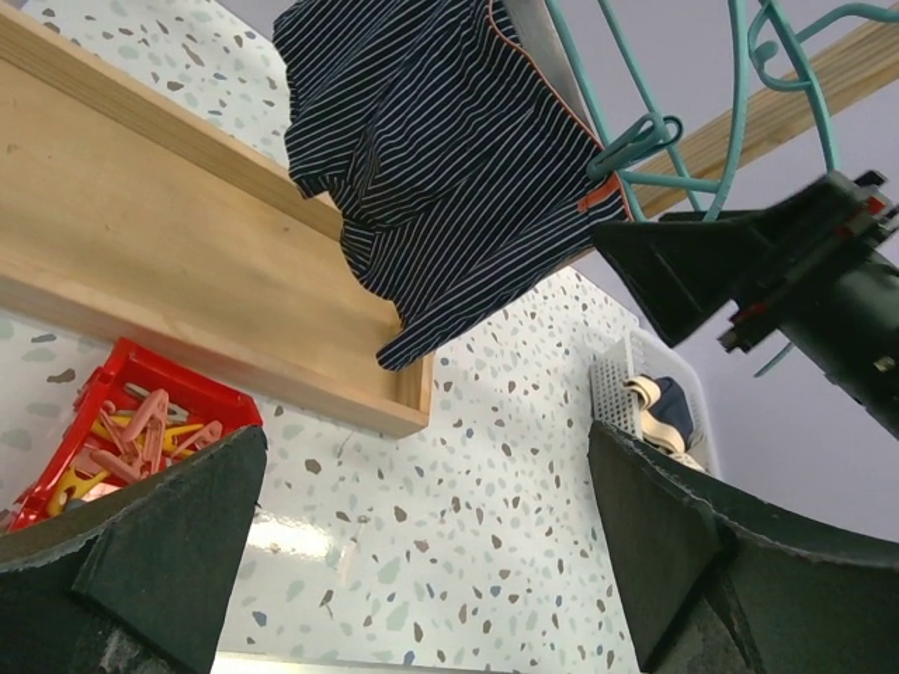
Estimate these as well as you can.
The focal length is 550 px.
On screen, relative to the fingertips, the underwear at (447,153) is higher.
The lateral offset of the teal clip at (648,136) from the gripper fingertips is 11cm right.
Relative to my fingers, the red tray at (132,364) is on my left.
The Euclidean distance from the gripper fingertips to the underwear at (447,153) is 28cm.
